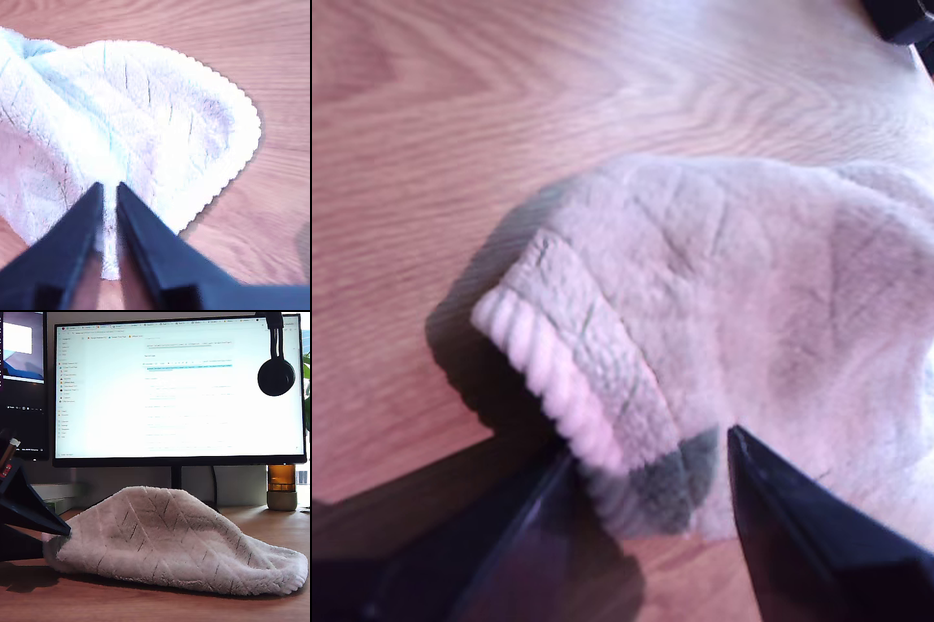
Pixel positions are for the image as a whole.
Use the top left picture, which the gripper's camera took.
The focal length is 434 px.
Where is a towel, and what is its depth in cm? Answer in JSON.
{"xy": [78, 132], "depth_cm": 24.2}
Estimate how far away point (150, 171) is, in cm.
23.1
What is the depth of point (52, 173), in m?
0.250
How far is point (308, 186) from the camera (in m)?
0.190
